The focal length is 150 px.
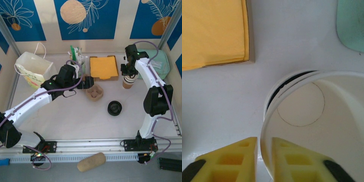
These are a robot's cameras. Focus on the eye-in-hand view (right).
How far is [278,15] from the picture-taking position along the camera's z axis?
0.725 ft

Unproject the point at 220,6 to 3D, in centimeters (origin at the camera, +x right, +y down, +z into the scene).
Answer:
(-6.7, -10.6, 18.2)

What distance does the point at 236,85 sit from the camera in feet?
0.775

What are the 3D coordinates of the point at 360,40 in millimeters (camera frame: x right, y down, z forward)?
(105, -61, 186)

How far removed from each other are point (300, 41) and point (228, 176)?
0.684ft

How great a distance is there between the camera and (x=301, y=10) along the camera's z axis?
0.220 metres

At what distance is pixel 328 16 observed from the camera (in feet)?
0.727

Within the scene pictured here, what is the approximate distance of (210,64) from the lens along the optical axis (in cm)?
18.8

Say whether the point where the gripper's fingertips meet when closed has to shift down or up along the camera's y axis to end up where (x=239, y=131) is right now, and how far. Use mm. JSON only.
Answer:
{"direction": "down", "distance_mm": 34}

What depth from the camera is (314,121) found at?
194 mm

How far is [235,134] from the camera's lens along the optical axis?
249mm

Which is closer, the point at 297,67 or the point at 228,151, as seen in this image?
the point at 228,151

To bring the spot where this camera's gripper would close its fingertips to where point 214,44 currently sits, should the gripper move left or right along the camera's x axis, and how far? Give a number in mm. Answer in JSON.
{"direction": "left", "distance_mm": 72}

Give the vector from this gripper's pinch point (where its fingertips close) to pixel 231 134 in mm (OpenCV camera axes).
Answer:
(-66, 40, 155)

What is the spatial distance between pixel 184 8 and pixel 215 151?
0.646 ft

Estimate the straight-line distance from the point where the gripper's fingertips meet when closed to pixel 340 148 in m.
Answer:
0.073

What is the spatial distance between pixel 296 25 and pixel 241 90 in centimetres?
12.9

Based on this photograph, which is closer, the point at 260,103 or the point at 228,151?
the point at 228,151

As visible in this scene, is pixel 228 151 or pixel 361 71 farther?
pixel 361 71

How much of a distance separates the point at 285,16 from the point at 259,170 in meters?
0.257

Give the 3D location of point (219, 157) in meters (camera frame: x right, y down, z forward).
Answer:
(-0.024, 0.030, 0.065)

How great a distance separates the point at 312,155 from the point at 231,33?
6.73 inches

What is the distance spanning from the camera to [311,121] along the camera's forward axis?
0.638ft

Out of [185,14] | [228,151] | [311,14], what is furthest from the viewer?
[311,14]

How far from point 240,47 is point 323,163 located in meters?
0.161

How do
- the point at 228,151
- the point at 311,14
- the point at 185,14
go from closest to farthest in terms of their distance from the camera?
1. the point at 228,151
2. the point at 185,14
3. the point at 311,14

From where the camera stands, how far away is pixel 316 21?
223mm
